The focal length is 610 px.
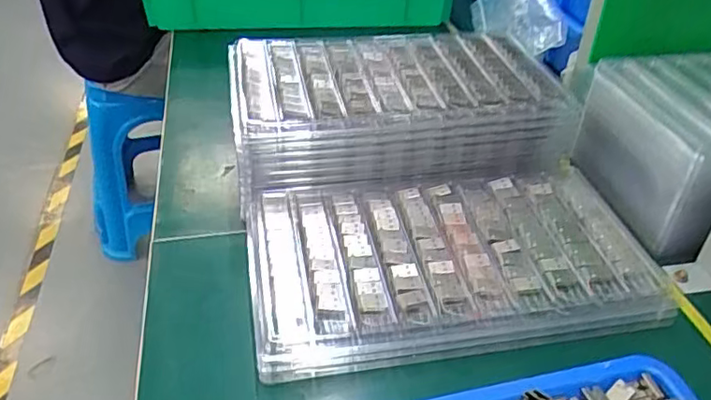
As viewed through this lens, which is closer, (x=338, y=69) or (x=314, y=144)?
(x=314, y=144)

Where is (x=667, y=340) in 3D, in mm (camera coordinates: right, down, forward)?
(225, 102, 439)

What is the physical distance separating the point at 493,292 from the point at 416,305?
0.187ft

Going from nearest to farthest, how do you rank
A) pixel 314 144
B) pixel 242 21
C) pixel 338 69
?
pixel 314 144 → pixel 338 69 → pixel 242 21

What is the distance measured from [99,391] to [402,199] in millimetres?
1113

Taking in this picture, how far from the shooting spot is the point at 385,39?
23.69 inches

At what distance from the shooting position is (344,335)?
0.396 m

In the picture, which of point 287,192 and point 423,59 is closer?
point 287,192

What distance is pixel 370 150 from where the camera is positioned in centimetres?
50.9

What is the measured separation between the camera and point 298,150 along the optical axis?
19.49 inches

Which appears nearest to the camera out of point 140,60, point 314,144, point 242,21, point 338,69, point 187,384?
point 187,384

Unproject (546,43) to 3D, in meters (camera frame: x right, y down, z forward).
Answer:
(0.212, -0.174, 0.675)

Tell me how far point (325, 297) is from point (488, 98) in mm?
228

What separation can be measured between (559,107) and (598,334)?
199mm

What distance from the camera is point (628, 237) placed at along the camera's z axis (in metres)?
0.470

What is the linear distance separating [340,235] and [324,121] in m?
0.094

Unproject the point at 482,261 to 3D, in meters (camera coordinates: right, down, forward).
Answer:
(0.094, 0.045, 0.451)

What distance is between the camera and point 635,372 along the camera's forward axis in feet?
1.240

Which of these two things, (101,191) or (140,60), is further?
(101,191)

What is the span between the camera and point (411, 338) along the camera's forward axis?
1.319 feet

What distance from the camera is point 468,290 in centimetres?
43.0

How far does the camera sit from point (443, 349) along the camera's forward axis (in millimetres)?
410

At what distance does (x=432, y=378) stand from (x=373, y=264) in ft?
0.292
